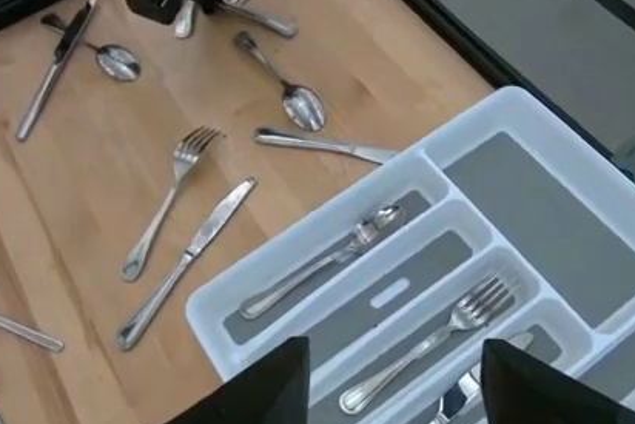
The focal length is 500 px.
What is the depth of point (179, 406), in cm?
44.8
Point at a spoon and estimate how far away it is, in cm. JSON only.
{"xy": [302, 102], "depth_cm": 55.7}
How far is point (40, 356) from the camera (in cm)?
47.7
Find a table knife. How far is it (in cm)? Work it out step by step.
Position in the image: (227, 207)
Endpoints: (120, 346), (251, 178)
Apparent span = sqrt((251 - 120)**2 + (346 - 178)**2) = 213 px
Real span ~ 21.1 cm
Distance from the camera = focal length * real span / apparent span = 500 * 21.1 / 213 = 49.5 cm
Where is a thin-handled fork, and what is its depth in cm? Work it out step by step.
Position in the image: (487, 298)
Endpoints: (346, 413), (505, 285)
Apparent span = sqrt((505 - 346)**2 + (413 - 285)**2) = 204 px
Real span ~ 18.2 cm
Distance from the camera = focal length * real span / apparent span = 500 * 18.2 / 204 = 44.6 cm
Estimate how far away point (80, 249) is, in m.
0.518
